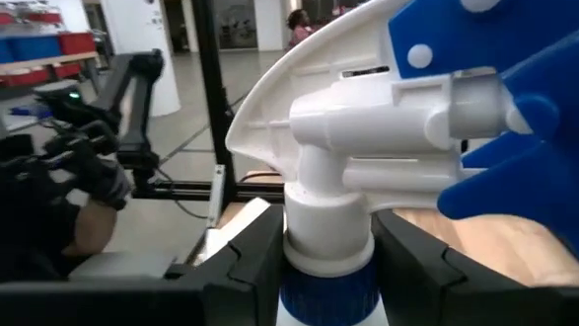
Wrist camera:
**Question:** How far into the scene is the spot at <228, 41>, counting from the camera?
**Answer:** Roughly 547.6 centimeters

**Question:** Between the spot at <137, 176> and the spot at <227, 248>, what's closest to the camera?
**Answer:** The spot at <227, 248>

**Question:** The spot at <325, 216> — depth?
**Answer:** Roughly 8.2 centimeters

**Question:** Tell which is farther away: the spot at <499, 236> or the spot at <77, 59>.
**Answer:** The spot at <77, 59>

